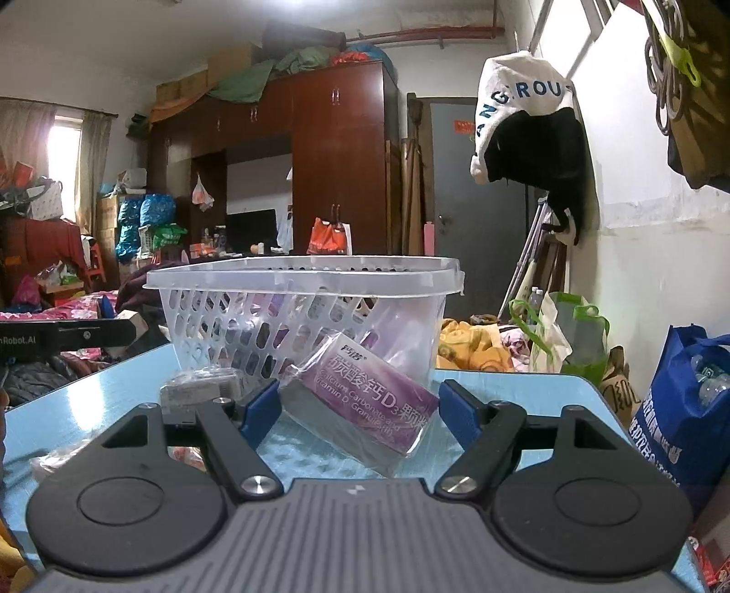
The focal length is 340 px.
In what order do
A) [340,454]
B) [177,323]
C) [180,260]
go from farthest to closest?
[180,260], [177,323], [340,454]

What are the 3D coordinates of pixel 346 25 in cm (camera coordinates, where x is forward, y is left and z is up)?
(254.6, 15.5, 276.9)

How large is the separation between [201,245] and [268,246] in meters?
0.71

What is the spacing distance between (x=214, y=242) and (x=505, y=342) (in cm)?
289.2

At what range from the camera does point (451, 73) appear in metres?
2.52

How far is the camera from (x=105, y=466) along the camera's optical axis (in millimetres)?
46

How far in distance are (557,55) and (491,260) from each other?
1.71 m

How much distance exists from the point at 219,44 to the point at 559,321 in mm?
4002

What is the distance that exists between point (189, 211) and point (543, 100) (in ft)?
10.16

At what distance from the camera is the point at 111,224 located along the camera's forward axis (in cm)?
280.6

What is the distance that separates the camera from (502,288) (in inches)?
101.95

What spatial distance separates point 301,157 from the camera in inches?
100.19

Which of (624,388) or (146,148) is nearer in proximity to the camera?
(624,388)

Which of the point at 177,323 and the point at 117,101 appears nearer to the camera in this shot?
the point at 177,323

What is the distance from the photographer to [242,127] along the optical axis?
263.8 cm

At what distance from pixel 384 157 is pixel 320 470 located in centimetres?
247.9

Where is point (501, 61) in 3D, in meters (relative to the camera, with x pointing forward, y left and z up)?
(1.071, -0.587, 1.017)

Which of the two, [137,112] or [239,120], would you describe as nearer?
[239,120]

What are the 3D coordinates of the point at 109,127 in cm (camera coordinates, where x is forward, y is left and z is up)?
(271.2, 290.4, 204.3)

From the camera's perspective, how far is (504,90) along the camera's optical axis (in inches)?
42.42

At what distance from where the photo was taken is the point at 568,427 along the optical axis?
7.2cm

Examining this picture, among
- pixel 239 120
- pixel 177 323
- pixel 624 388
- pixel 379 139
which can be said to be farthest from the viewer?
pixel 239 120

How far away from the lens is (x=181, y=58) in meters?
2.74
